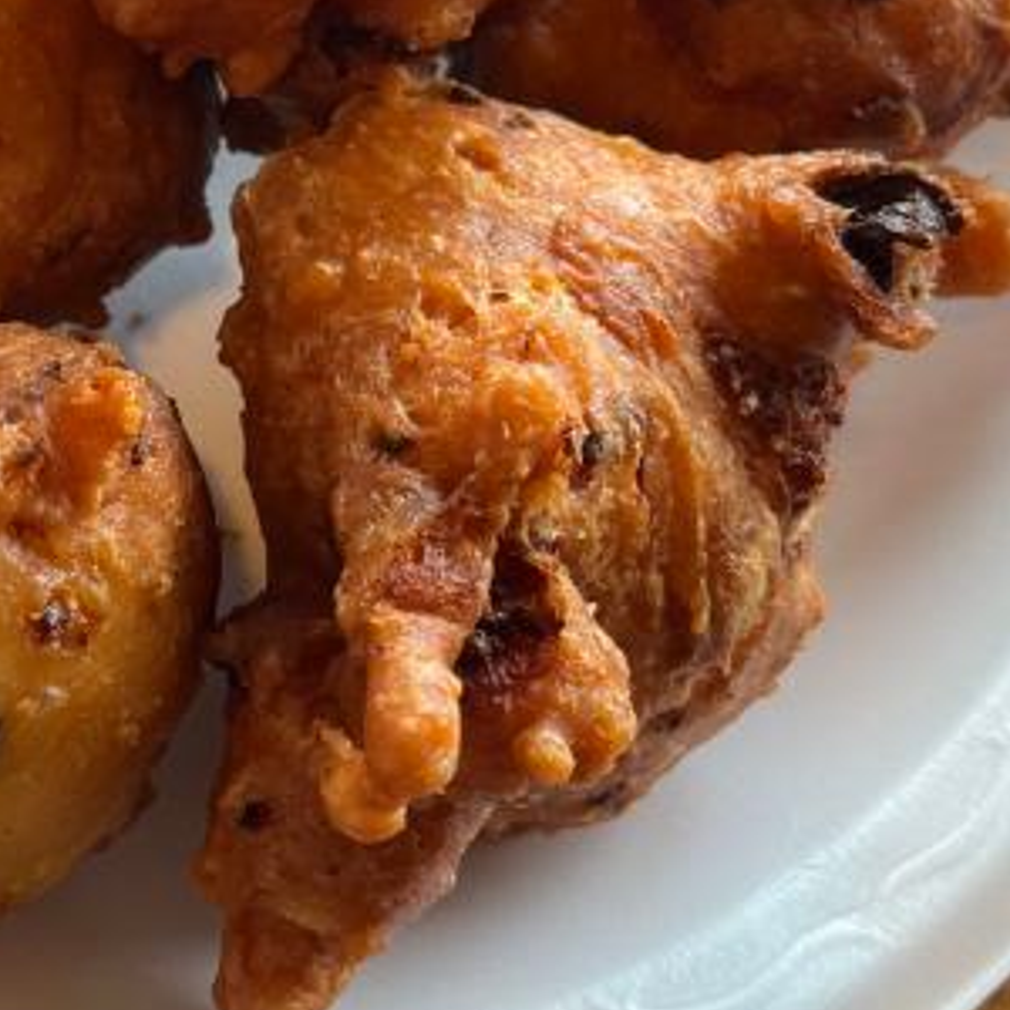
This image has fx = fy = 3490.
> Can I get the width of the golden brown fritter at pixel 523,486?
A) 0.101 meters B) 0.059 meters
B
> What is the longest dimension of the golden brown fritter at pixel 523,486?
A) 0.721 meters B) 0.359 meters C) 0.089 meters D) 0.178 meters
C
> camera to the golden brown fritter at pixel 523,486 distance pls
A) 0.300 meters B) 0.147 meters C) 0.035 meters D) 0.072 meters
A
